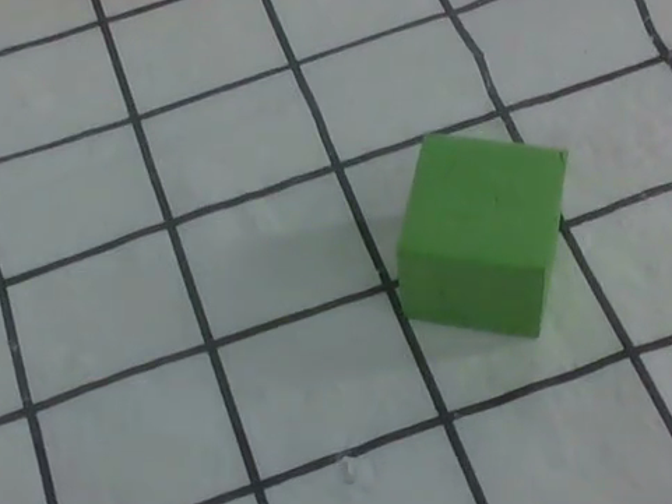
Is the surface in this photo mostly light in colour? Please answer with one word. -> Yes
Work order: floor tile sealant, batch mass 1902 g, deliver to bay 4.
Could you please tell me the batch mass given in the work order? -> The batch mass is 1902 g.
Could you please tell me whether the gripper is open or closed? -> No gripper is visible in the photo, so I can't tell.
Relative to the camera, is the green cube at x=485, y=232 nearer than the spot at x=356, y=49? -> Yes.
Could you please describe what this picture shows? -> A green cube rests on a pale surface marked with a grid of dark lines.
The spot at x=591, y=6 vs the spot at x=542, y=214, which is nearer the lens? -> The spot at x=542, y=214.
